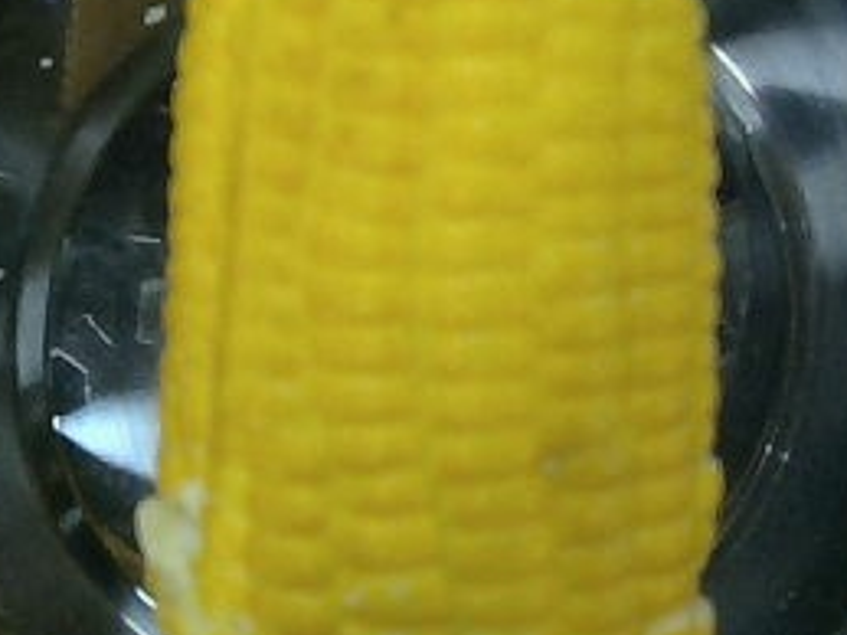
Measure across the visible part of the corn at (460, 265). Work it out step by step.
Physical size ≈ 4.3 cm
Edge pixels: (171, 265), (717, 265)
Size in pixels = 717 - 171 = 546 px
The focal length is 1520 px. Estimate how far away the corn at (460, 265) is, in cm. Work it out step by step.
Depth = focal length × physical size / size in pixels = 1520 × 4.3 / 546 = 12.0 cm
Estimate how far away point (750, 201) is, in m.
0.253
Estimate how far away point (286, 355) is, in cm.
11.5
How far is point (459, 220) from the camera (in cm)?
11.1
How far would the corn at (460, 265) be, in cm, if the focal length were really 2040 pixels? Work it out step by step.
Depth = focal length × physical size / size in pixels = 2040 × 4.3 / 546 = 16.1 cm
